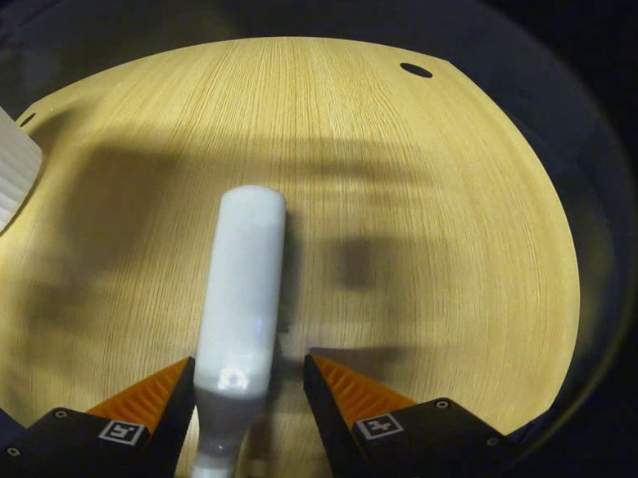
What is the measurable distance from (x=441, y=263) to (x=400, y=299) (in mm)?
40

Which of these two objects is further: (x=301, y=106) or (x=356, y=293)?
(x=301, y=106)

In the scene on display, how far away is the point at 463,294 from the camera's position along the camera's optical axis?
0.153m

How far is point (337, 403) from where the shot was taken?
8.6cm

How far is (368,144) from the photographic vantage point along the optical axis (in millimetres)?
192

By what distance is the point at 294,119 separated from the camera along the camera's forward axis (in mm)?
197

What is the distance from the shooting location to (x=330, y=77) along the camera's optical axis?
23.3 cm

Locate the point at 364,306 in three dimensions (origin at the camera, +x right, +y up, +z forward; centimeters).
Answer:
(2.7, -4.1, 14.5)

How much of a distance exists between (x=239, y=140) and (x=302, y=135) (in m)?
0.047

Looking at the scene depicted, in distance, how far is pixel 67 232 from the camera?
0.141m

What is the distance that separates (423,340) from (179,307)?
14.5 centimetres

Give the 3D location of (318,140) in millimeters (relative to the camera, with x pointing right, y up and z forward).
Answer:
(4, 82, 188)

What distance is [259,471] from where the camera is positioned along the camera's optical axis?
0.321ft

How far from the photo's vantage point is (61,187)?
15.7cm

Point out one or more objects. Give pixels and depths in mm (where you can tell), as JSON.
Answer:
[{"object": "white broom", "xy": [240, 294]}, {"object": "wooden table", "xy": [436, 227], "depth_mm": 170}]

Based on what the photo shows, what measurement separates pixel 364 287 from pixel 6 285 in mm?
301

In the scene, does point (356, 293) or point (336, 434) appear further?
point (356, 293)

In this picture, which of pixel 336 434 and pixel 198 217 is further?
pixel 198 217
